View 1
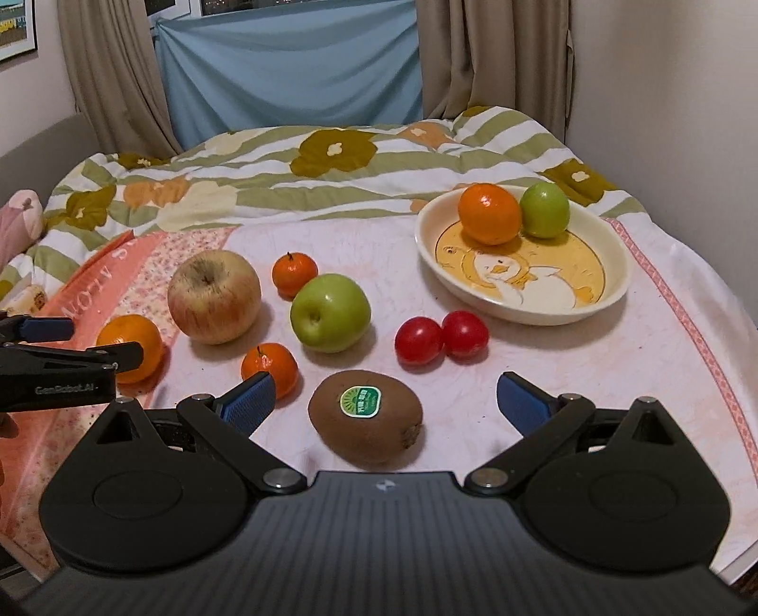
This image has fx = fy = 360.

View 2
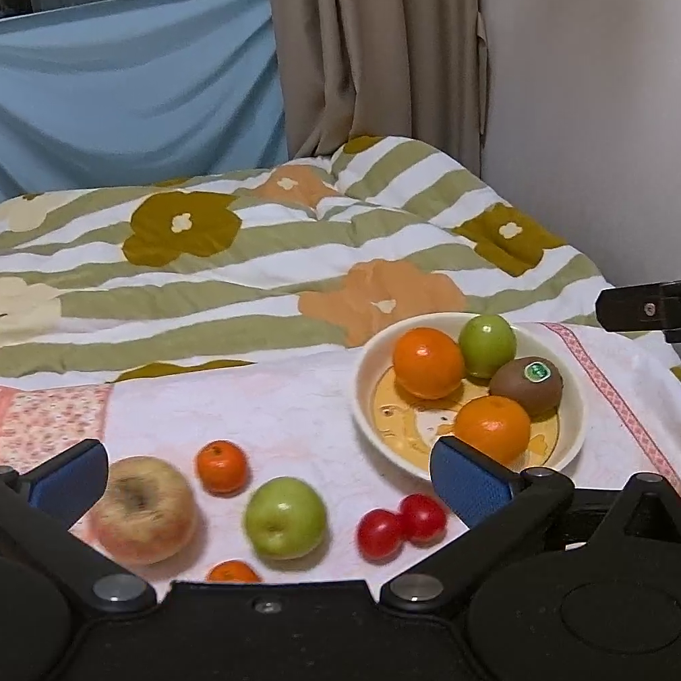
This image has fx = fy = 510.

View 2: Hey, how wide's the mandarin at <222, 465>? 3.9 centimetres
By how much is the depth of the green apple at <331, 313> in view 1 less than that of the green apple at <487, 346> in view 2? 17.5 centimetres
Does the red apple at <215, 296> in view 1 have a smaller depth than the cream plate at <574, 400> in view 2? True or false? True
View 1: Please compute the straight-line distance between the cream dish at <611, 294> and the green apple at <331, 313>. 21.1 centimetres
